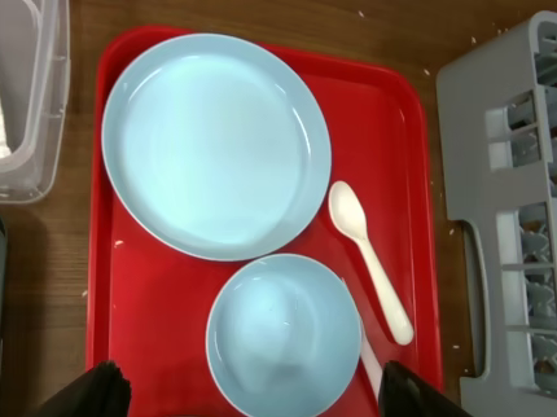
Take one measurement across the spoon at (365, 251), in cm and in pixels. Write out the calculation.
Real size: about 15.6 cm
Endpoints: (333, 185), (410, 340)
Size in the image = sqrt((410 - 333)^2 + (340 - 185)^2) = 173 px
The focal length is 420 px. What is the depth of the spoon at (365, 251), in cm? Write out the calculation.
Distance = focal length * real size / size in the image = 420 * 15.6 / 173 = 37.9 cm
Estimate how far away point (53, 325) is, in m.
0.30
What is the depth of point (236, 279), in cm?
30.4
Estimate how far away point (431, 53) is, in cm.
44.5
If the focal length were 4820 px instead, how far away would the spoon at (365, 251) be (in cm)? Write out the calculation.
Distance = focal length * real size / size in the image = 4820 * 15.6 / 173 = 434.6 cm
